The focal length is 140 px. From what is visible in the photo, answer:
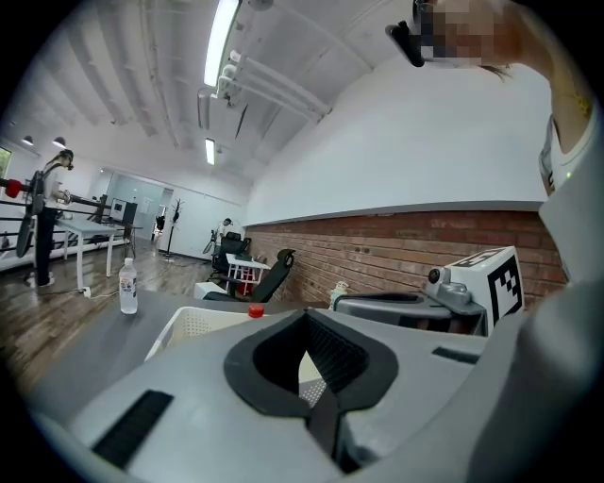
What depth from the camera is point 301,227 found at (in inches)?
62.53

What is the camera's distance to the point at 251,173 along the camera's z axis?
419.0 centimetres

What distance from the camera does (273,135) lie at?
2429 millimetres

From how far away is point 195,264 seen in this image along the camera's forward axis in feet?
11.314

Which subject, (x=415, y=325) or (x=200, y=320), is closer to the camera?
(x=415, y=325)

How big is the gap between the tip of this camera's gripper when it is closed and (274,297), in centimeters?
185.1

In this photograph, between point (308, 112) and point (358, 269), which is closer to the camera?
point (358, 269)

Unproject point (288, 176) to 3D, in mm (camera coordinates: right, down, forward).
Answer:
(-214, -897, 1938)

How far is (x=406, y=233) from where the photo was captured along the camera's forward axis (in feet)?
2.217

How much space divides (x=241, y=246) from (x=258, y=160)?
2.306m

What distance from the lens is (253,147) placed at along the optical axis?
2.930 meters

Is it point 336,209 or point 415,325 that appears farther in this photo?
point 336,209

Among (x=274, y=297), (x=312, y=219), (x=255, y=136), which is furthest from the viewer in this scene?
(x=255, y=136)

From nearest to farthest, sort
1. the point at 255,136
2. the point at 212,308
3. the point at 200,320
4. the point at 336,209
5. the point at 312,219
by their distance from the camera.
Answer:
the point at 200,320 → the point at 212,308 → the point at 336,209 → the point at 312,219 → the point at 255,136

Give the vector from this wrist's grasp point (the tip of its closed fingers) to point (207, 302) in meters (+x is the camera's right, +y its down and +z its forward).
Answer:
(-0.495, 0.266, 0.500)

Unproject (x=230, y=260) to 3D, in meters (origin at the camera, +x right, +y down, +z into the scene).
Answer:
(-1.032, 0.305, 1.895)

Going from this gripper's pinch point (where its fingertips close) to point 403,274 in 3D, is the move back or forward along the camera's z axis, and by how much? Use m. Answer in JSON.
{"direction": "forward", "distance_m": 0.532}

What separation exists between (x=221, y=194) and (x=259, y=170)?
1558 millimetres

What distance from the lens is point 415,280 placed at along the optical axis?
1.916 feet

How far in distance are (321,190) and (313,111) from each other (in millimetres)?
1189

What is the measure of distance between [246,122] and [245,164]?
1658 mm

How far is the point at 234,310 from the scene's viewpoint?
2.003 feet

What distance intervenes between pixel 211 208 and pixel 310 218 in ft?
13.849

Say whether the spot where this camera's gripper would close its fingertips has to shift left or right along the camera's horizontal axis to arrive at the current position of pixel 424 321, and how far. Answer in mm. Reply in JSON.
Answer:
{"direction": "right", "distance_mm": 92}

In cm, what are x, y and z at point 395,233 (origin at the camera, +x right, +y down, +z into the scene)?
(52.3, -3.4, 72.6)

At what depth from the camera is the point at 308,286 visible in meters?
1.264

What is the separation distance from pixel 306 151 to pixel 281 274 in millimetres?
1524
